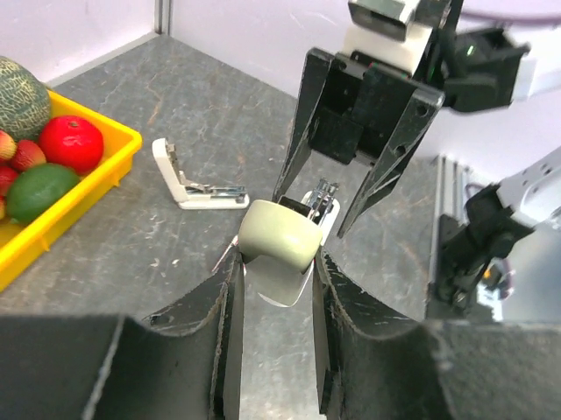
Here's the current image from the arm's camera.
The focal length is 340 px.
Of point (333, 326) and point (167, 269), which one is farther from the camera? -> point (167, 269)
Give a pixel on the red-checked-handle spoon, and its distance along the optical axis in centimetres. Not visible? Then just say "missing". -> missing
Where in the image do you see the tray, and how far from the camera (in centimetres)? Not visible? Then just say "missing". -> (53, 219), 36 centimeters
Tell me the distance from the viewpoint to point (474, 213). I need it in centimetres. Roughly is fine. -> 52
